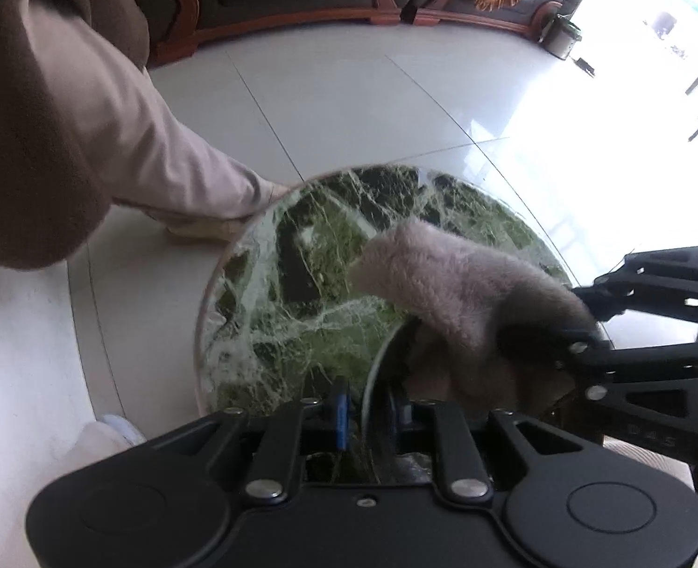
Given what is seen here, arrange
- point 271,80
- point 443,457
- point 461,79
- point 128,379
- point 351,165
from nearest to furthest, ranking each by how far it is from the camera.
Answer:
point 443,457
point 128,379
point 351,165
point 271,80
point 461,79

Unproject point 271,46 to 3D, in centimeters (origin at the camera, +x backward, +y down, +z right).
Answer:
(-112.7, -94.6, -31.8)

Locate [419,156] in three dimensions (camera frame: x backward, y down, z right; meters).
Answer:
(-0.952, -0.372, 0.198)

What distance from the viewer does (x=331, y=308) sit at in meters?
0.211

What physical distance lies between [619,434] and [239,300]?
207 millimetres

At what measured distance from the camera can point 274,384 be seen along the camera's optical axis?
0.613 ft

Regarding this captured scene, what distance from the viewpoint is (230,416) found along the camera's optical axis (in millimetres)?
92

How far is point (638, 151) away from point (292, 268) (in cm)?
203.4

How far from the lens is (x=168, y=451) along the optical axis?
70 mm

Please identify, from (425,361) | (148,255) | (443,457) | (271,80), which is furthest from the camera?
(271,80)

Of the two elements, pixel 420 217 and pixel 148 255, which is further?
pixel 148 255

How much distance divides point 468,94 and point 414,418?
1.376 metres

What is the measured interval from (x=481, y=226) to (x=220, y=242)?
0.624 metres

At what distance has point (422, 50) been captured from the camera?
1253 millimetres

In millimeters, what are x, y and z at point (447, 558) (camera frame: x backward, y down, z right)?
(-41, 43, 15)

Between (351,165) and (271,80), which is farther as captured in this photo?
(271,80)

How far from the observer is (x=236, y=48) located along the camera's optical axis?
3.604ft

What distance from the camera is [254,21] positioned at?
105.6 cm

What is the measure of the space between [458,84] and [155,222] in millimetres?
1174

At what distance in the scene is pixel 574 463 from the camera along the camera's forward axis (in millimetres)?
56

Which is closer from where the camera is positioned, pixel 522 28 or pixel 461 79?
pixel 461 79

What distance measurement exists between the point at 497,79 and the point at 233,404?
1618mm

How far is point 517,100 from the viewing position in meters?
1.201
